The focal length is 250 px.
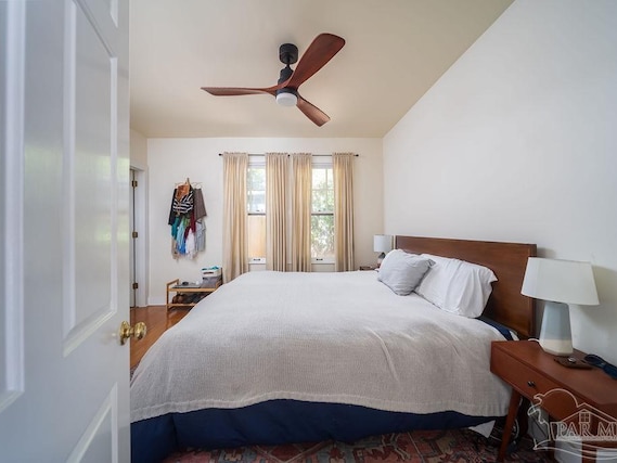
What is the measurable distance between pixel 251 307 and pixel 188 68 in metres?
2.12

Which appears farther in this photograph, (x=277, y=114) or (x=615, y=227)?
(x=277, y=114)

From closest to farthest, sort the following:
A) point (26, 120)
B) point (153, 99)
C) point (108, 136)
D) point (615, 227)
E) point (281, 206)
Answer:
point (26, 120)
point (108, 136)
point (615, 227)
point (153, 99)
point (281, 206)

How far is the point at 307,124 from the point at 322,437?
10.5ft

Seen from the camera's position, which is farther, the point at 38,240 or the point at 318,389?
the point at 318,389

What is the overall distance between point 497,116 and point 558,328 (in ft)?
4.54

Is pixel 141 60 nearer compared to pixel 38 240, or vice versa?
pixel 38 240

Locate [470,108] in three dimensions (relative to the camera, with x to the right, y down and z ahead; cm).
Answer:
(129, -98, 205)

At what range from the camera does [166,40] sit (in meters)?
1.88

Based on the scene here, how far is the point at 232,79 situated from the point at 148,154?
2216mm

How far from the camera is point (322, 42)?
5.07 feet

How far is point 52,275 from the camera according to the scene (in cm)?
43

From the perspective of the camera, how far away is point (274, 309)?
166 centimetres

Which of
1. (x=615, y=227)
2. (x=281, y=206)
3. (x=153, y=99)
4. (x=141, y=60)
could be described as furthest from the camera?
(x=281, y=206)

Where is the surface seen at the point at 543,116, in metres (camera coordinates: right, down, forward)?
(1.34, -0.66, 1.47)

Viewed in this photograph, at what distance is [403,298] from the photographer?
1.98 metres

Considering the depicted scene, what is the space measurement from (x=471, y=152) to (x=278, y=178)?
2.45 meters

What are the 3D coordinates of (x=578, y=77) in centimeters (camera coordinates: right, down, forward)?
(135, -77, 130)

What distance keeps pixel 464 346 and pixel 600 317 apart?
1.93 ft

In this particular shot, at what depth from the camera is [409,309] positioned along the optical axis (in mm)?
1722

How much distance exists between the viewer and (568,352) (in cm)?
119

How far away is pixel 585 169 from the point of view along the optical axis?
1277mm

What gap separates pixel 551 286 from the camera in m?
1.15
